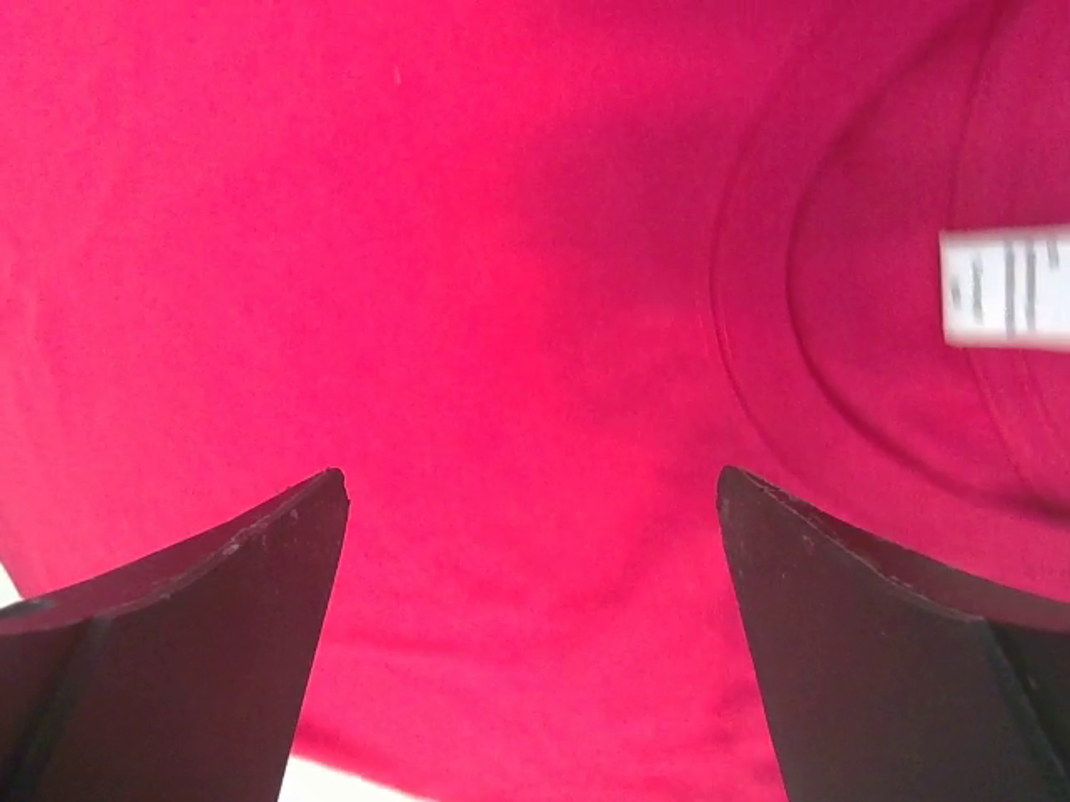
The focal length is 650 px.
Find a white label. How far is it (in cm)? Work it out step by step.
Pixel: (1003, 284)
Edge pixels: (1004, 229), (1004, 346)
Apparent size = 346 - 229 = 117 px
Real size ≈ 2.9 cm
Depth = focal length · real size / apparent size = 650 · 2.9 / 117 = 16.1 cm
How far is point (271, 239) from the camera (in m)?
0.259
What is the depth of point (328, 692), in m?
0.357
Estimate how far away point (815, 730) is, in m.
0.100
